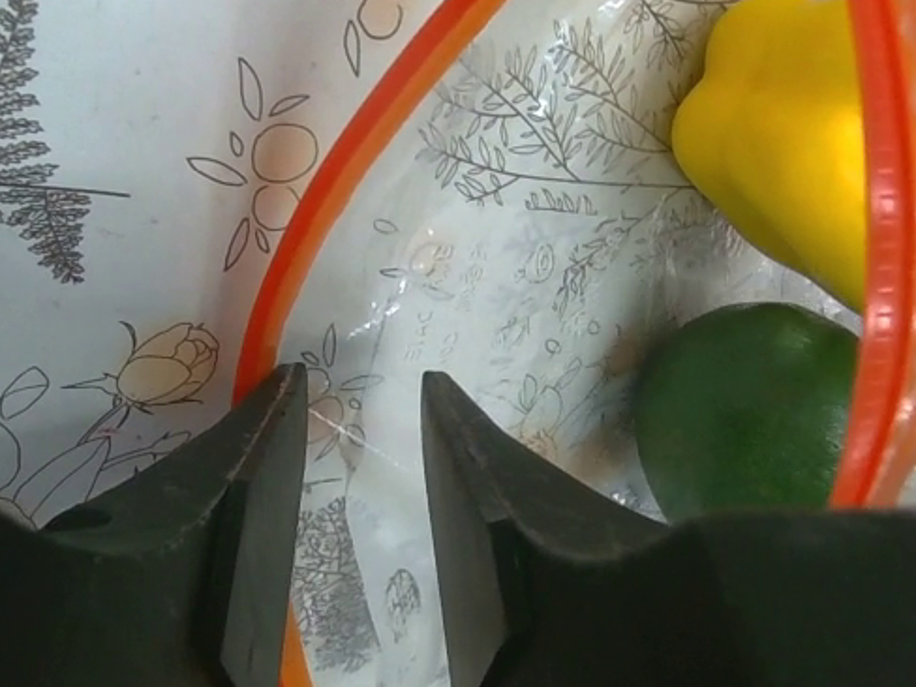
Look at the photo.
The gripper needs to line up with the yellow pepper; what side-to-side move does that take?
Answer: Probably 86 millimetres right.
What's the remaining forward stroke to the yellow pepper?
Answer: Around 45 millimetres forward.
